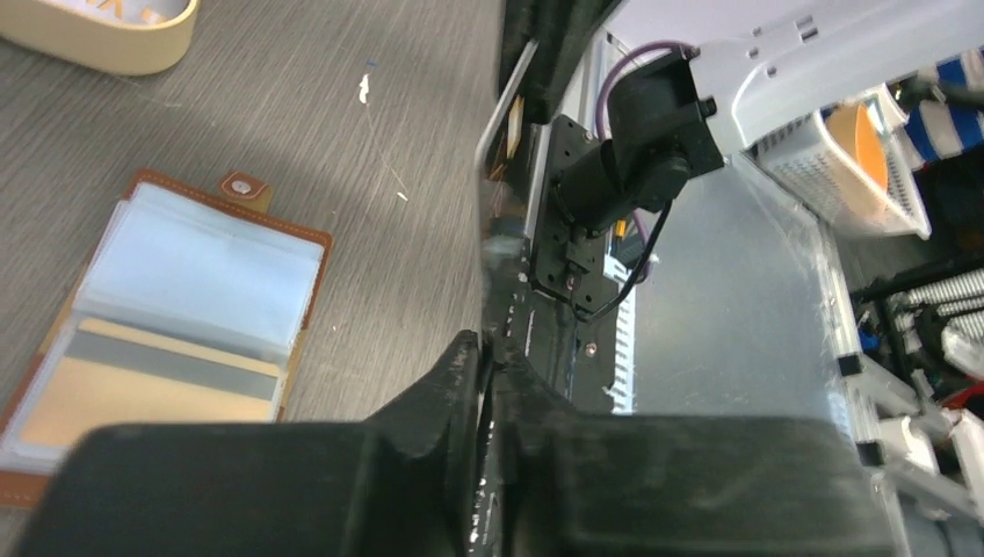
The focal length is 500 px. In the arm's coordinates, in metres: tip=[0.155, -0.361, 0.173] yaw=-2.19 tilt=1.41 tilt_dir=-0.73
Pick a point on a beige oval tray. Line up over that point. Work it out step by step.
Beige oval tray: at (124, 49)
Where the gripper would land: (326, 435)
Error right in the picture ≈ -0.142 m
Error up in the picture ≈ 0.169 m
Picture right, in the arm's axes = (cos(yaw), sin(yaw)) = (cos(-2.19), sin(-2.19)) = (-0.580, -0.814)
Picture up, in the arm's axes = (-sin(yaw), cos(yaw)) = (0.814, -0.580)
Move = error right * picture right + error up * picture up = -0.142 * (-0.580, -0.814) + 0.169 * (0.814, -0.580) = (0.220, 0.018) m
Target = tip + move = (0.155, -0.361) + (0.220, 0.018) = (0.375, -0.343) m
Distance to move = sqrt(0.220^2 + 0.018^2) = 0.221 m
Already lined up (within 0.02 m)? 0.221 >= 0.02, so no
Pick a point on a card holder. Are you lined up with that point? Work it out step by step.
Card holder: at (172, 345)
Where the gripper would land: (326, 435)
Error right in the picture ≈ -0.081 m
Error up in the picture ≈ 0.029 m
Picture right, in the arm's axes = (cos(yaw), sin(yaw)) = (cos(-2.19), sin(-2.19)) = (-0.580, -0.814)
Picture up, in the arm's axes = (-sin(yaw), cos(yaw)) = (0.814, -0.580)
Move = error right * picture right + error up * picture up = -0.081 * (-0.580, -0.814) + 0.029 * (0.814, -0.580) = (0.071, 0.049) m
Target = tip + move = (0.155, -0.361) + (0.071, 0.049) = (0.226, -0.312) m
Distance to move = sqrt(0.071^2 + 0.049^2) = 0.086 m
Lined up (within 0.02 m)? 0.086 >= 0.02, so no
